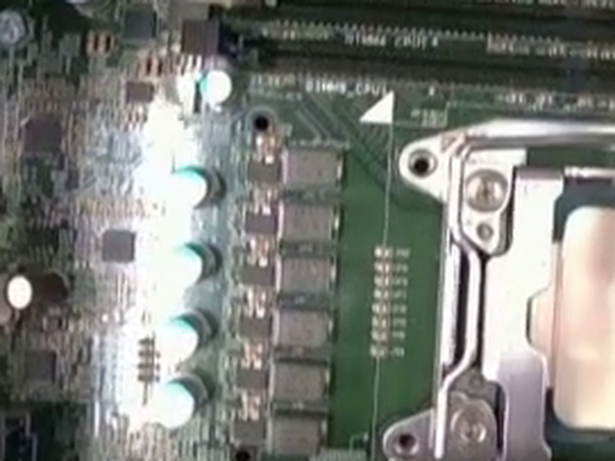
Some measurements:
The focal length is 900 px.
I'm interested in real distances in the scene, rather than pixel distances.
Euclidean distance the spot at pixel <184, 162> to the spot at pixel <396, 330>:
2.1 inches.
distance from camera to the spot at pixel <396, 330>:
7.1 inches.
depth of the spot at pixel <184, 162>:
7.2 inches.
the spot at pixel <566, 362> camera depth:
6.7 inches.
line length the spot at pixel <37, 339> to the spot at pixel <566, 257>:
4.2 inches.
